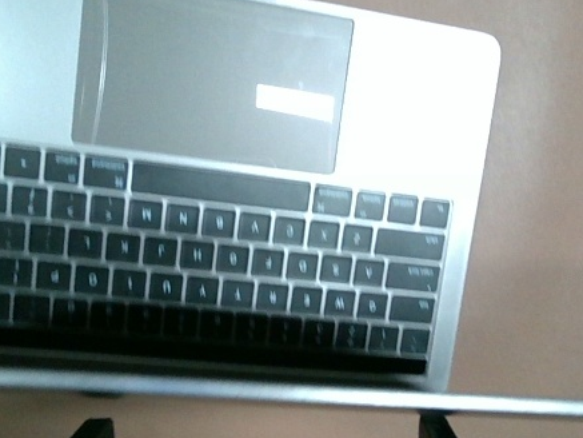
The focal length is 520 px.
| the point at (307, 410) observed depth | 11.6 inches |
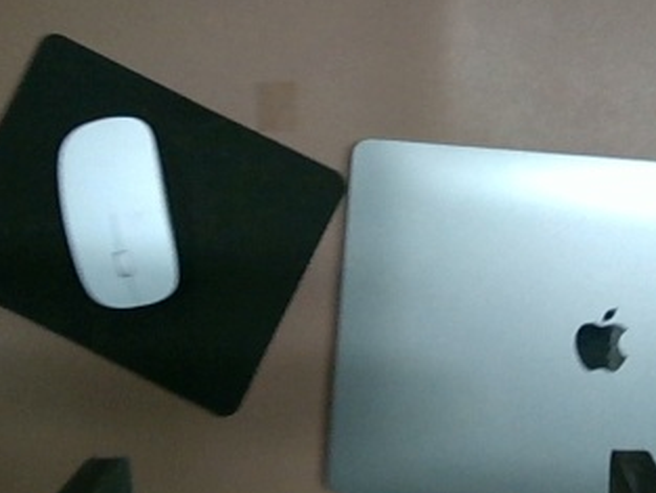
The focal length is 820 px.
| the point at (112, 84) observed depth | 19.6 inches |
